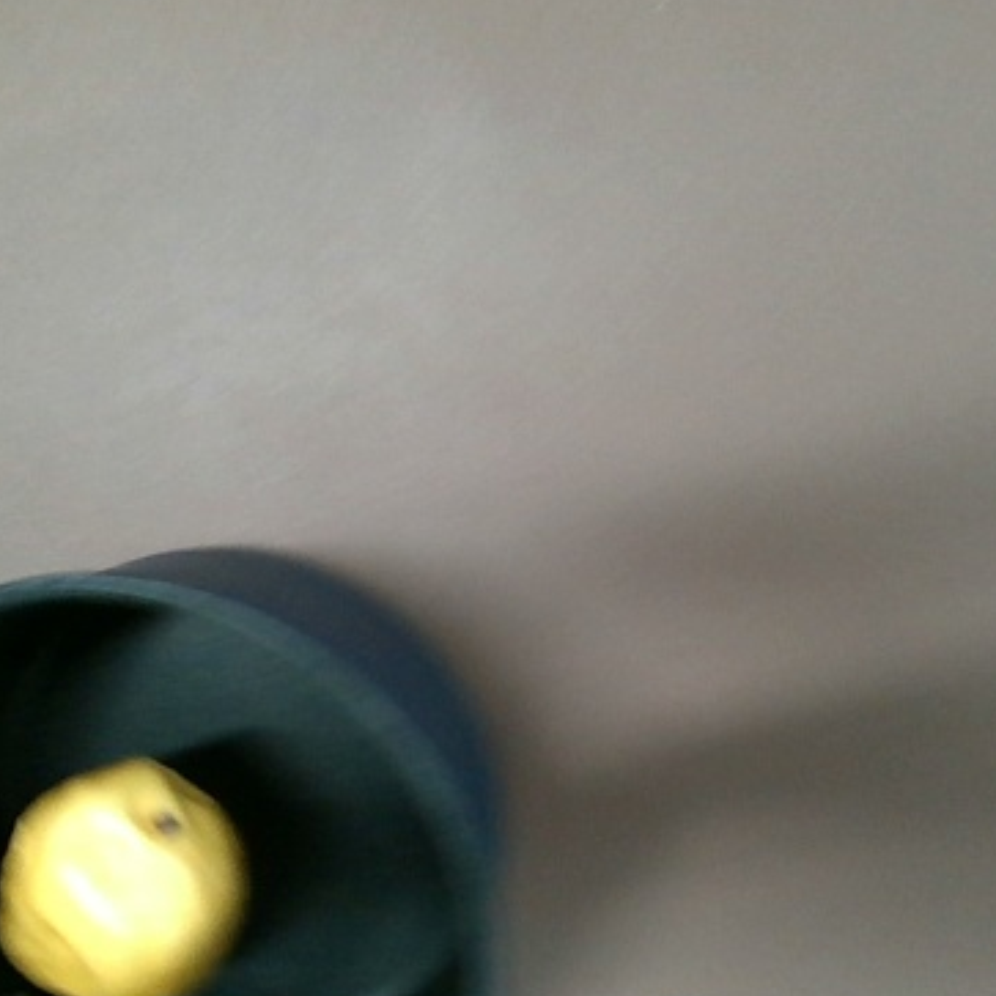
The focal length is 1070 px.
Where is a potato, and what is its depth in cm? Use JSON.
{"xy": [119, 884], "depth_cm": 27.5}
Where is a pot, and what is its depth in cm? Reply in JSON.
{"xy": [369, 777], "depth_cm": 30.7}
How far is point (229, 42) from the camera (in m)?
0.275
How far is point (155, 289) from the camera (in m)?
0.292
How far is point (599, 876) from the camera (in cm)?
30.8
